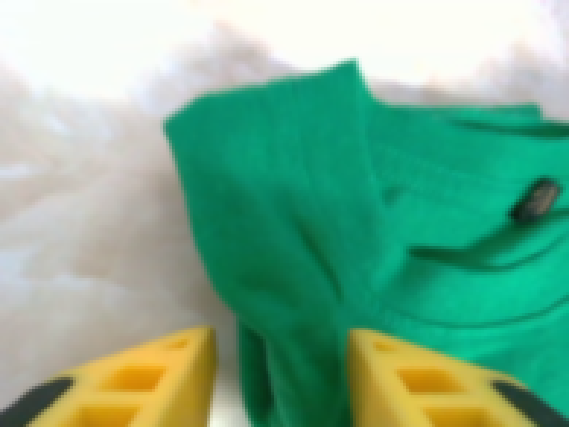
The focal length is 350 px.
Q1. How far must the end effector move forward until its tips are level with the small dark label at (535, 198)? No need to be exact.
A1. Looking down the gripper's axis, the fingertips are behind the small dark label at (535, 198) by 0.04 m.

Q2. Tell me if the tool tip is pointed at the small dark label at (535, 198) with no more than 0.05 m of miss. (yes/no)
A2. no

